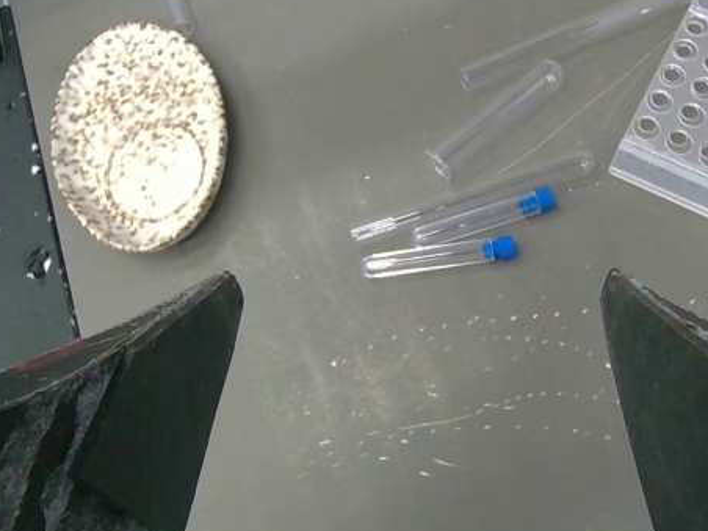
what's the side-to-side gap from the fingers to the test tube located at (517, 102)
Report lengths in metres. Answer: Right 0.056 m.
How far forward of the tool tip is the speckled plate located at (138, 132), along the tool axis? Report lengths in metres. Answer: ~0.212 m.
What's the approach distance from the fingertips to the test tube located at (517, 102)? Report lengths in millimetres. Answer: ~217 mm.
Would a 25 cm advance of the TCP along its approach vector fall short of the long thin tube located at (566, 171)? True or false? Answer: False.
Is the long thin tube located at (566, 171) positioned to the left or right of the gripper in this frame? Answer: Right.
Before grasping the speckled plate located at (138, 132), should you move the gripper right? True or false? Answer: False.
